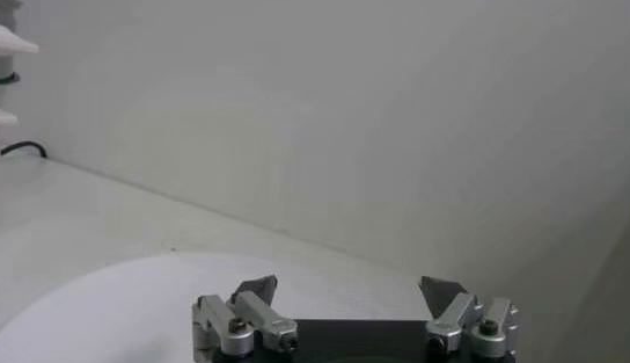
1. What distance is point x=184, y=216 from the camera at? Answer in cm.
55.7
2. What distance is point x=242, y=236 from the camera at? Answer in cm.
54.8
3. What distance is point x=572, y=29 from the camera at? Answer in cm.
47.9
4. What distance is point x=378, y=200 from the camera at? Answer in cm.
56.5
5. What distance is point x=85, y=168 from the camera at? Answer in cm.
62.0
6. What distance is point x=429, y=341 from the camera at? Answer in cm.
14.8
